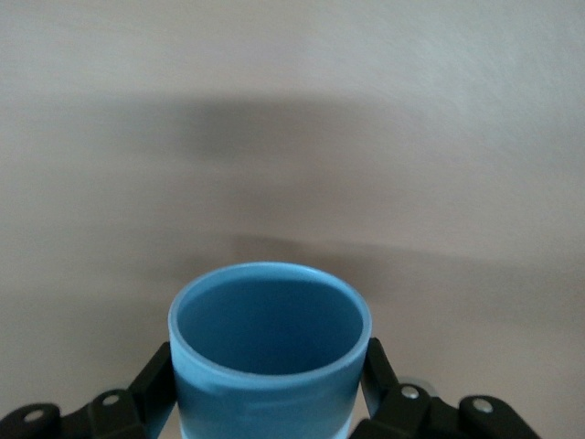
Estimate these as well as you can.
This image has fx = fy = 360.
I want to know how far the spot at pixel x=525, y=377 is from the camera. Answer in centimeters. Roughly 22.8 centimeters
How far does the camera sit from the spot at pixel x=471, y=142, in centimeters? Roughly 18.5 centimeters
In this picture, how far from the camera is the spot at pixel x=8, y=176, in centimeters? Roughly 22.9 centimeters
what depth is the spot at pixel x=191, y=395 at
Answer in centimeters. Roughly 11.7 centimeters
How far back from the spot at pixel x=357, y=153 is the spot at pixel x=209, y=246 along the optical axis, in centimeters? Roughly 3.2 centimeters
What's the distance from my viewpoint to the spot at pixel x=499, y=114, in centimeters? Roughly 17.9 centimeters
